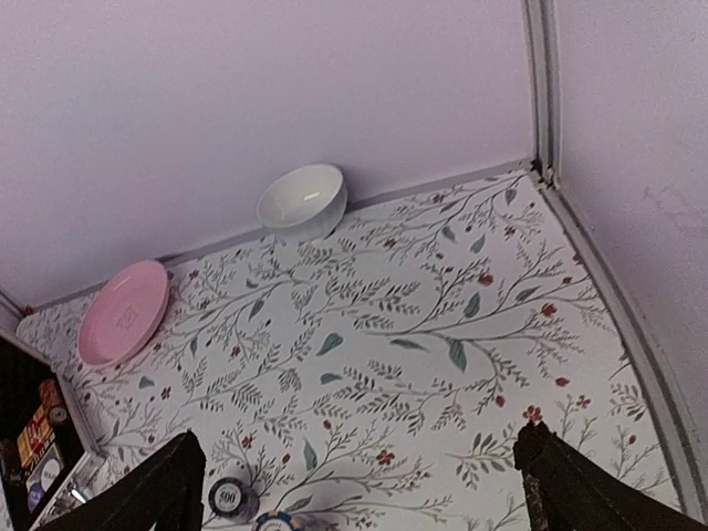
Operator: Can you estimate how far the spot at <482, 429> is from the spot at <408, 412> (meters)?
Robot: about 0.066 m
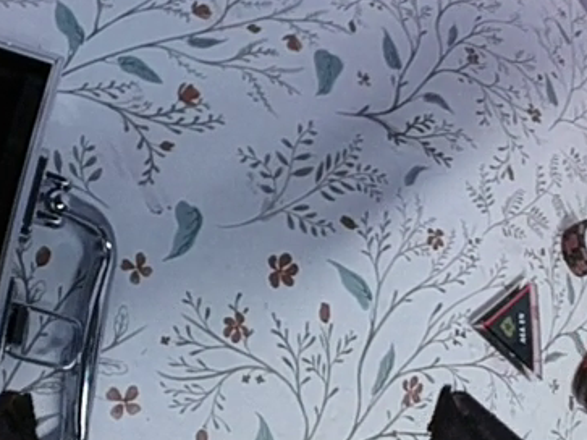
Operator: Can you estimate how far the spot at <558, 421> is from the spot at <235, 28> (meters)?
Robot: about 0.322 m
